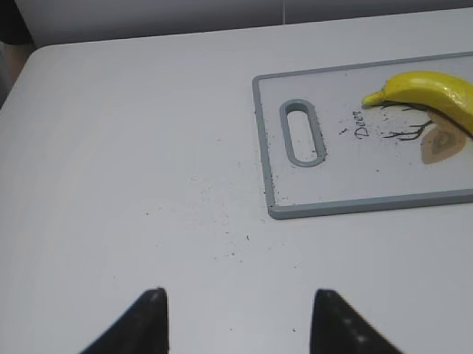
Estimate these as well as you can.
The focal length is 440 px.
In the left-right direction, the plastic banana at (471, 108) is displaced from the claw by twenty-three centimetres right.
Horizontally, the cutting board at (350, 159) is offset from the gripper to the right.
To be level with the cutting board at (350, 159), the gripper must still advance thirty-four centimetres.
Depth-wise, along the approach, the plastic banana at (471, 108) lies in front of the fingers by thirty-five centimetres.
